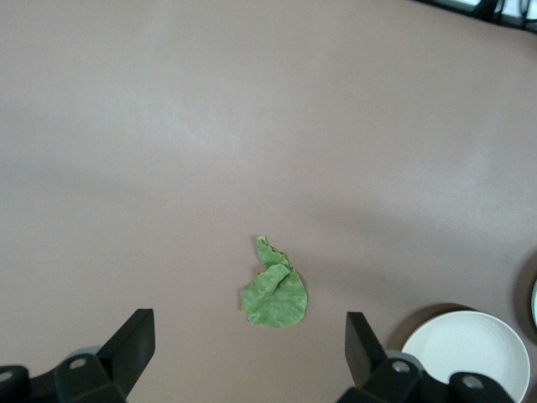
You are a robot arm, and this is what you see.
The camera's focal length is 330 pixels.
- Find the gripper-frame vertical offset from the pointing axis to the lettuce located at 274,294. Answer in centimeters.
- You'd move 10.8 centimeters down.
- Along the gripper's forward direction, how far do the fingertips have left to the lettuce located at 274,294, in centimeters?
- About 33.8 centimeters, forward only.
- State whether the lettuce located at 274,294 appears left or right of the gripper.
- My answer: right.
